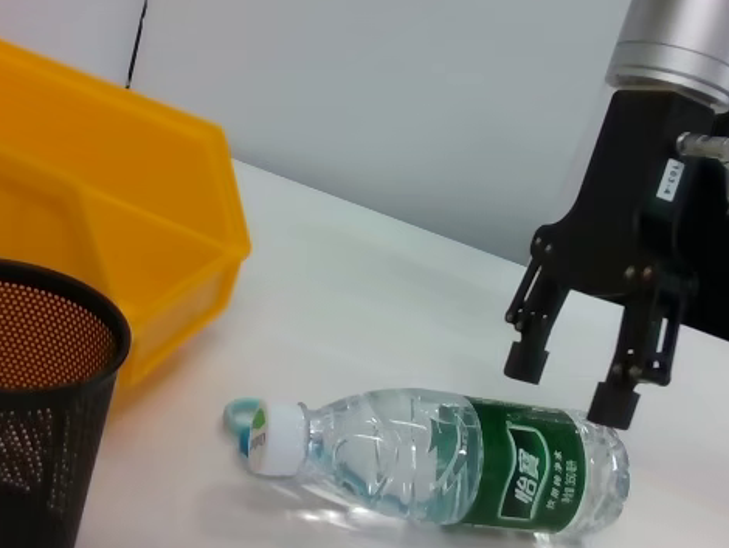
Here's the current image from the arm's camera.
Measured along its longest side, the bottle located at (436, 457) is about 178 mm.
